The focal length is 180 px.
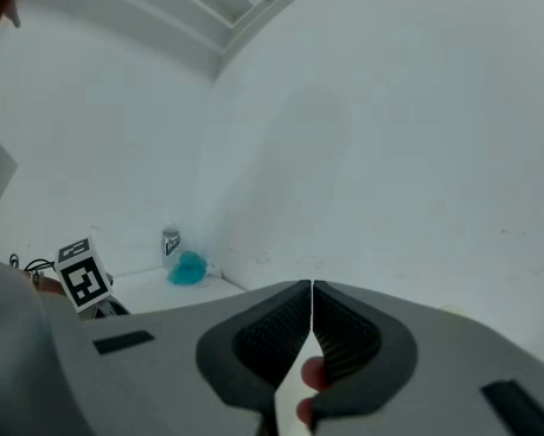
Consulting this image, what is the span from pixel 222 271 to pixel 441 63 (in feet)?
3.091

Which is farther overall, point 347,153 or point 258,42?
point 258,42

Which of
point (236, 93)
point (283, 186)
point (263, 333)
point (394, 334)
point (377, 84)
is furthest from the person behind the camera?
point (236, 93)

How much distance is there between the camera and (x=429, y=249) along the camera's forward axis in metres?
0.284

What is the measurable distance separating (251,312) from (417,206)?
0.381 meters

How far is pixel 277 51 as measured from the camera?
478 mm

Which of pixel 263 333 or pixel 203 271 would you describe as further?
pixel 203 271

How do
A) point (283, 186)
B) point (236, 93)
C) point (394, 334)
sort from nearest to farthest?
point (394, 334)
point (283, 186)
point (236, 93)

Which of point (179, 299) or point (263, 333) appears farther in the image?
point (179, 299)

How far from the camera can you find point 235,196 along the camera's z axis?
62.3cm

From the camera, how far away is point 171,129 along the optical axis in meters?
0.641

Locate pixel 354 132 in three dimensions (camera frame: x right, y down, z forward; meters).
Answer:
(0.189, -0.202, 0.358)

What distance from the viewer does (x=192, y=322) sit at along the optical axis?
65mm

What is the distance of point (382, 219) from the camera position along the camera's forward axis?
34.3cm

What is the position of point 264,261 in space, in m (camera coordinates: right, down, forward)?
(-0.024, 0.134, 0.565)

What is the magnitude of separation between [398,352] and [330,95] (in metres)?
0.512

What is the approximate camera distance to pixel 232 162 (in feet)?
2.038

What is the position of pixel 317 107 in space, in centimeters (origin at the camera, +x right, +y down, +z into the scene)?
(10.9, -29.5, 41.2)

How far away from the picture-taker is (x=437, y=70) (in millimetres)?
209

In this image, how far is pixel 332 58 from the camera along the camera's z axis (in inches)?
14.41

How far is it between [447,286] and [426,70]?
1.649 feet

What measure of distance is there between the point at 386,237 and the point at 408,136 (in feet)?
0.756

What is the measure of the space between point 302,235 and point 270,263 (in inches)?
5.84
